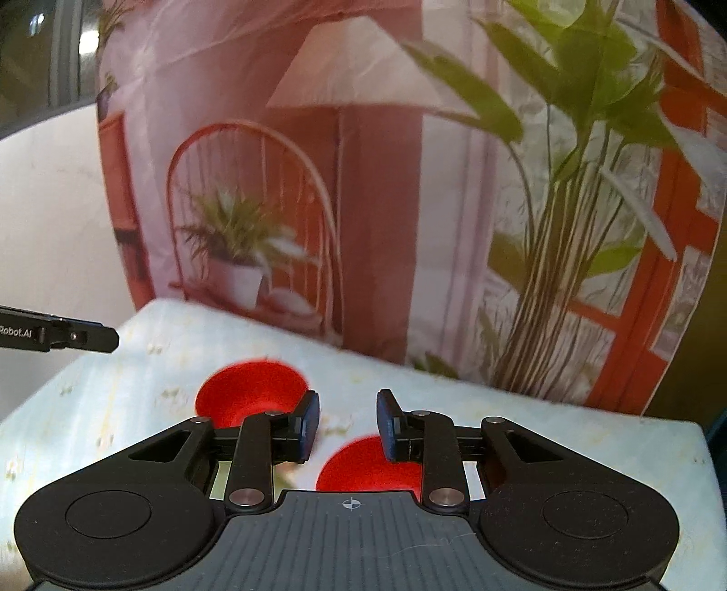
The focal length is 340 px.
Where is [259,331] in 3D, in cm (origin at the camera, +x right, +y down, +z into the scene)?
(-14.4, 2.0, 51.4)

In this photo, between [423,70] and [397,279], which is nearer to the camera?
[423,70]

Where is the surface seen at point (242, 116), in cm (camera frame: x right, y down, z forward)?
(-16.4, -30.3, 42.7)

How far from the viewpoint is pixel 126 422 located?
1.091ft

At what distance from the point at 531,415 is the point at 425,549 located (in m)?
0.379

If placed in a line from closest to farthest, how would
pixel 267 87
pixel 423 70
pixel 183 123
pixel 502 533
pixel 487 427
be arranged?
pixel 502 533
pixel 487 427
pixel 423 70
pixel 267 87
pixel 183 123

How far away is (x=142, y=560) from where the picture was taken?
35 mm

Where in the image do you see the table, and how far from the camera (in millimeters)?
(568, 437), 316 millimeters

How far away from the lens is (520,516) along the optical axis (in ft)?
0.156

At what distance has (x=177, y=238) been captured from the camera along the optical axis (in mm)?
633

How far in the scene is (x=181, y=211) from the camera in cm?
58.8

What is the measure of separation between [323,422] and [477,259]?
0.261 metres

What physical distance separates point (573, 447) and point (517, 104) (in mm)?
378

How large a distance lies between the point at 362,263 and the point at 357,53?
284 millimetres

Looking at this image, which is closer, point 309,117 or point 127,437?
point 127,437

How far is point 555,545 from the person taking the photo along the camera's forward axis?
0.127 feet

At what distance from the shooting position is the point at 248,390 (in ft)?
1.177

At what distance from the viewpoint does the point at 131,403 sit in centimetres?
36.0
